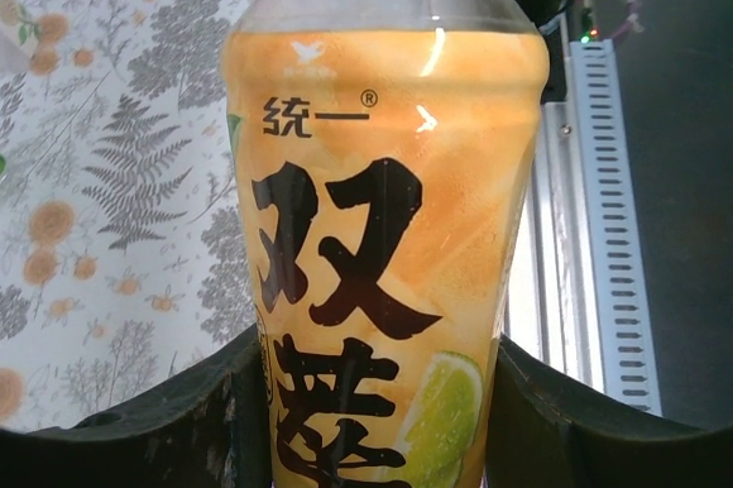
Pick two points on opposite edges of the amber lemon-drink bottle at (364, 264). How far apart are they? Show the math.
Actual size: about 4.9 cm
Edges: (249, 264), (509, 264)
Size in the image = 509 - 249 = 260 px
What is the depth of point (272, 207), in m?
0.082
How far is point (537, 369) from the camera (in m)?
0.100
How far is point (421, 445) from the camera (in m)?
0.092
